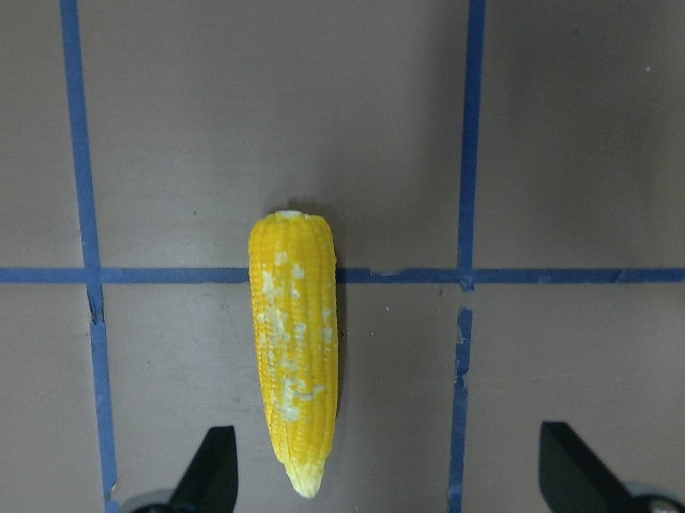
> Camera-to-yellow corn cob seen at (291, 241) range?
269 millimeters
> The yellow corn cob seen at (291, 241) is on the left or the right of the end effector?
Left
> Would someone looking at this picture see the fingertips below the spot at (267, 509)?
No
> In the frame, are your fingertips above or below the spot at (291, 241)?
Below
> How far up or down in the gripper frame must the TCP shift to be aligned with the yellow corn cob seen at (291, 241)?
54 millimeters up
